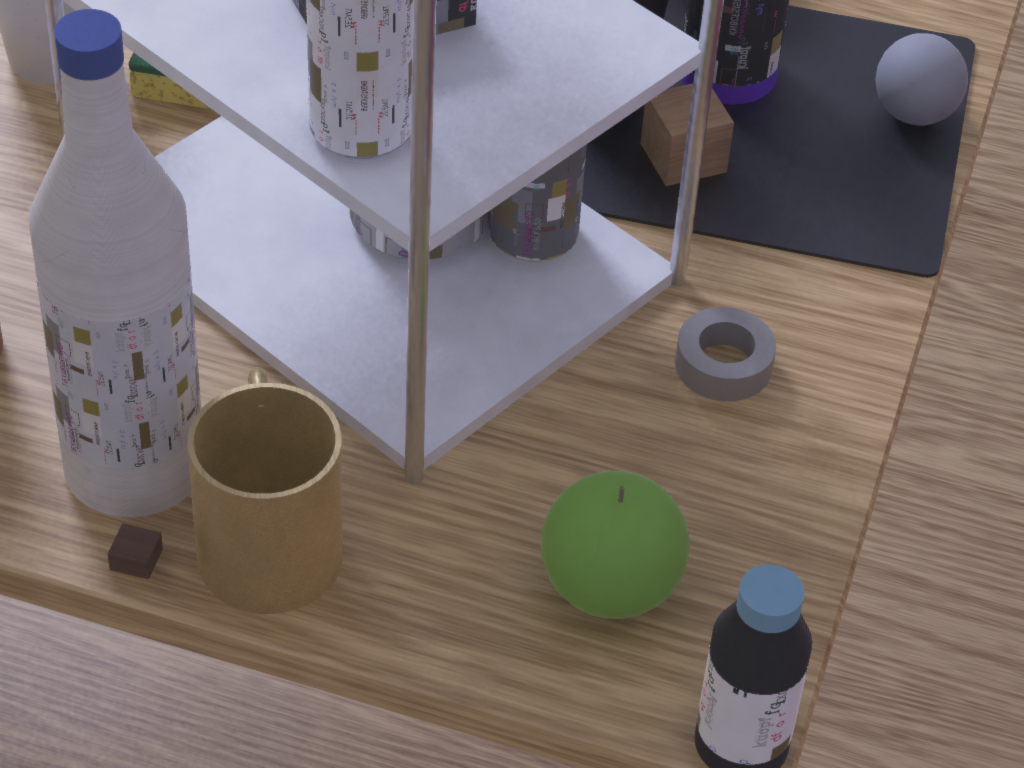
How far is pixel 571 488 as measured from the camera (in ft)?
4.12

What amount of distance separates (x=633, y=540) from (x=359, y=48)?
0.28m

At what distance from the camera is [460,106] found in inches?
50.05

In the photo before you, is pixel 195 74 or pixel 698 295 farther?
pixel 698 295

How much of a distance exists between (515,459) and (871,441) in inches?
7.84

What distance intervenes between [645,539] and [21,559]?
1.076 feet

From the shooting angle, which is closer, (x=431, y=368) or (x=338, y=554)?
(x=338, y=554)

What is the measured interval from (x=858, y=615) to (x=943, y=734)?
0.488ft

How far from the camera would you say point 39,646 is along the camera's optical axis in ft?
7.45

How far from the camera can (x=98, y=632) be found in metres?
2.29

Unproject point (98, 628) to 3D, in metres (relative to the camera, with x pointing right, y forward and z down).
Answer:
(-0.385, 2.288, 0.228)

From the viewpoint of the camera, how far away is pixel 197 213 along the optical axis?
1.45m

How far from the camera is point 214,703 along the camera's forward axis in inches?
88.09

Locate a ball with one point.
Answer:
[921, 79]

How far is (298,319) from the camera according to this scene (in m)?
1.39

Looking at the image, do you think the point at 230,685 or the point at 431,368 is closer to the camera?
the point at 431,368

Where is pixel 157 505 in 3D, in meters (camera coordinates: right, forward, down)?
(-0.188, 1.303, 0.064)

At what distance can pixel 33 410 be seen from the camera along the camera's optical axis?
135.3 cm
